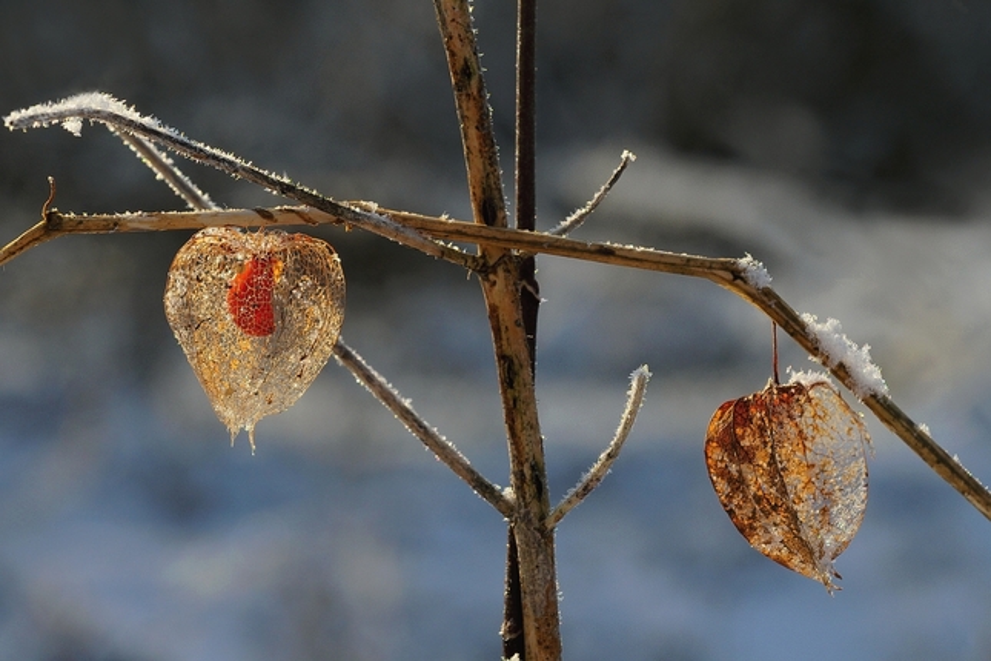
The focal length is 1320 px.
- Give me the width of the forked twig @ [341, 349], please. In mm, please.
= 4
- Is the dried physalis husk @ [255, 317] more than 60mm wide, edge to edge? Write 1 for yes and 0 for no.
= 0
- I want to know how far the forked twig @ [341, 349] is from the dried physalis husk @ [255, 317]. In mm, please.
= 32
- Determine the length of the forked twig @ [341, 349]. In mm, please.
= 125
